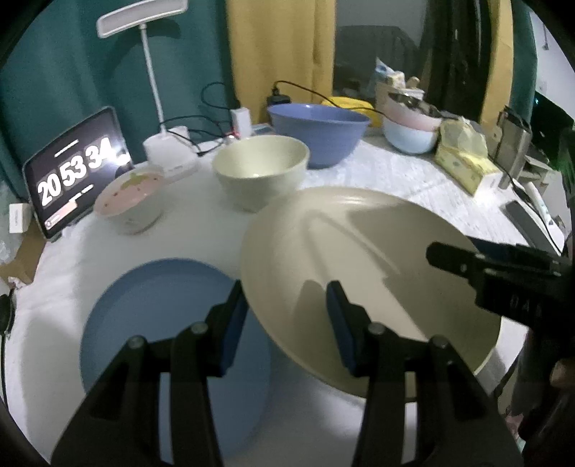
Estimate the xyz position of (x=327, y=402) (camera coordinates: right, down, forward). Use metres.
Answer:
(0.031, 0.128, 0.127)

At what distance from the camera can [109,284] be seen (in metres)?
0.201

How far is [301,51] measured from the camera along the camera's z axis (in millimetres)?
335

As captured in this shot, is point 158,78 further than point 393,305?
Yes

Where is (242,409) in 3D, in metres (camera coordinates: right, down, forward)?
(-0.030, 0.125, 0.115)

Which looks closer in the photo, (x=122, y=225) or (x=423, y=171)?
(x=122, y=225)

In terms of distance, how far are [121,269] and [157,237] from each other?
67 mm

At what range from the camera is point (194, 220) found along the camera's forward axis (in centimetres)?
27.4

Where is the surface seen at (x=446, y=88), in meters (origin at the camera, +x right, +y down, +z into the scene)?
(0.766, -0.680, 0.665)

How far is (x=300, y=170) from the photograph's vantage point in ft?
0.780

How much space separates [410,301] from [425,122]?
31.5 centimetres

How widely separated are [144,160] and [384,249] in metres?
0.484

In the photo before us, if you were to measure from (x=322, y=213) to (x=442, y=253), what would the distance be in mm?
112

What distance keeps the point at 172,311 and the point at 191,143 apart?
0.325 m

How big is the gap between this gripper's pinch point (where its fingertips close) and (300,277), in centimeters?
2.0

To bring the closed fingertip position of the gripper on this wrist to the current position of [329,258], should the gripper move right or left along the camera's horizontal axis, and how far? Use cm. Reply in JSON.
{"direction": "right", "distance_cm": 3.4}

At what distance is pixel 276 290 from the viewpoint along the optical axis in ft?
0.413

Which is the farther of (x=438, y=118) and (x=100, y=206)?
(x=438, y=118)

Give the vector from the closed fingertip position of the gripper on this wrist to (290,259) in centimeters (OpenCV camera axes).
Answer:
(0.4, -1.5, 2.3)

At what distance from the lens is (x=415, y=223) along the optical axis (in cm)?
19.2

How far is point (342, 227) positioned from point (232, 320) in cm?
14.2

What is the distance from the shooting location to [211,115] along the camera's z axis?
1.340 ft

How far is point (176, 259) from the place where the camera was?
200mm

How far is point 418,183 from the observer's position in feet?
0.998

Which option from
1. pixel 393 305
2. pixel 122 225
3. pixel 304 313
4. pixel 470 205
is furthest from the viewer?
pixel 470 205

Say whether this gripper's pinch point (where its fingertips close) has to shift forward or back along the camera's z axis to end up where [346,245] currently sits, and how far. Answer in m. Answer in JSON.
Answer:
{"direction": "forward", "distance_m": 0.057}

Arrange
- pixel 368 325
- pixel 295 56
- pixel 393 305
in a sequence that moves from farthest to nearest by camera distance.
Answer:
pixel 295 56, pixel 393 305, pixel 368 325
